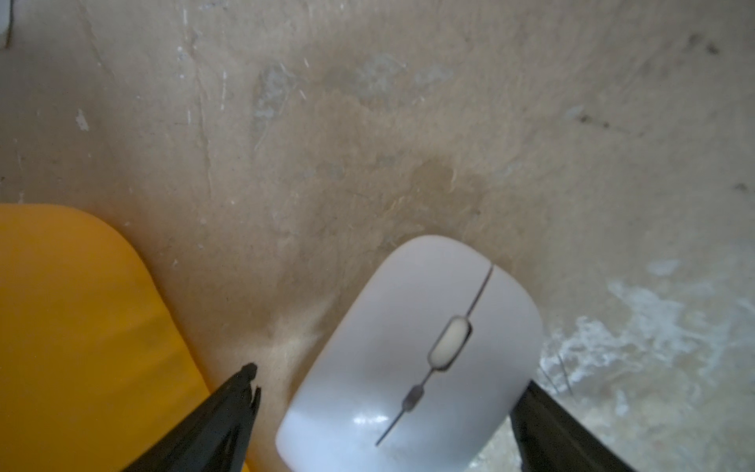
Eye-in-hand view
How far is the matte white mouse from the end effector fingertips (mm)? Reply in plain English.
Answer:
Something like 38 mm.
